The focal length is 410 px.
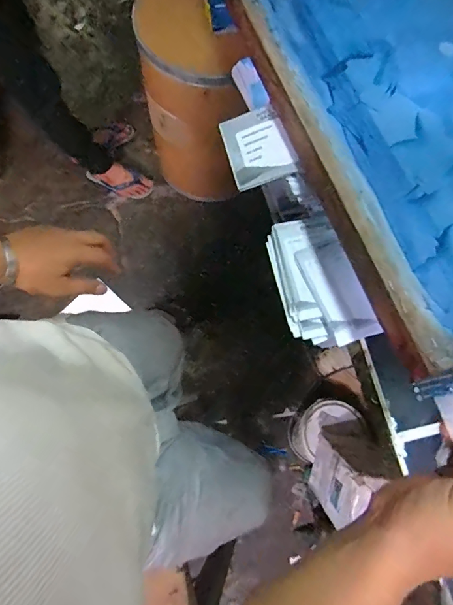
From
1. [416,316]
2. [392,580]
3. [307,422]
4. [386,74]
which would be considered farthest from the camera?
[307,422]

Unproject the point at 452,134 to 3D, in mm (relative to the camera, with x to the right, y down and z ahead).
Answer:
(246, -183, 443)

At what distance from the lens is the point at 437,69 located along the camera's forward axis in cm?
47.9

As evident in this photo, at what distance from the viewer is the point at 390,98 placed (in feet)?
1.506

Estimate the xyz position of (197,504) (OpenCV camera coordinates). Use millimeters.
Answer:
(-38, 266, 534)

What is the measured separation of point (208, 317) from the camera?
4.177 ft

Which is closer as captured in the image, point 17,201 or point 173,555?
point 173,555

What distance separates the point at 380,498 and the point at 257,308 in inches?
38.08

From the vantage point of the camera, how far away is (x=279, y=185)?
54.8cm

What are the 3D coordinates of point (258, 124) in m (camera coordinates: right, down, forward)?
(0.039, -0.220, 0.503)

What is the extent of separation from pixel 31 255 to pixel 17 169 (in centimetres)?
107.8

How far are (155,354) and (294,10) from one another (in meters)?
0.489

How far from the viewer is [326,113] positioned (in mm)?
443

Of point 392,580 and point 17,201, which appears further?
point 17,201

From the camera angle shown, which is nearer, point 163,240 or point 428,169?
point 428,169

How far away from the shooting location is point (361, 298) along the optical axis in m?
0.452

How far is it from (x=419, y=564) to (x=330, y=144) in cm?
37.2

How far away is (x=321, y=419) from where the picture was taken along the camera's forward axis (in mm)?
1030

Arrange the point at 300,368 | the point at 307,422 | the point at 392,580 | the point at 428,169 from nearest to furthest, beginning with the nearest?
the point at 392,580, the point at 428,169, the point at 307,422, the point at 300,368

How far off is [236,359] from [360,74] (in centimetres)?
90.5

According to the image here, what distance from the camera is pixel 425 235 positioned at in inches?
15.55

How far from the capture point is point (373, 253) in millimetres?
385

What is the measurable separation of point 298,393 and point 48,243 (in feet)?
2.943
